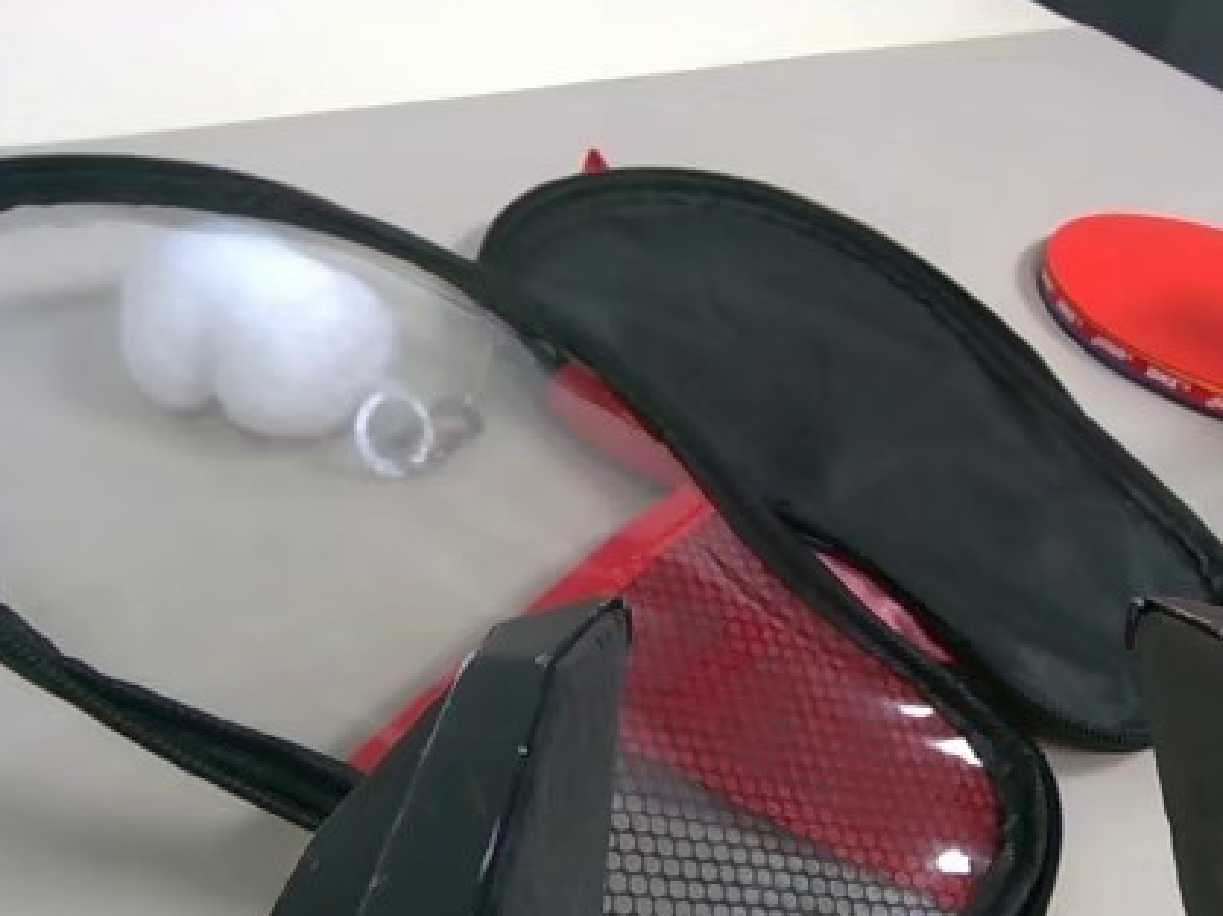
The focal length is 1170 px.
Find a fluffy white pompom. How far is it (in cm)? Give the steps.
Pixel: (247, 326)
Opposite edges: (120, 291), (386, 371)
Size in pixels = sqrt((386 - 120)**2 + (371 - 291)**2) = 278 px
Physical size ~ 6.6 cm
Depth = focal length * physical size / size in pixels = 1170 * 6.6 / 278 = 27.8 cm
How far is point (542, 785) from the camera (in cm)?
6.9
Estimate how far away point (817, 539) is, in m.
0.295
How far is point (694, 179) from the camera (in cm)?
43.2
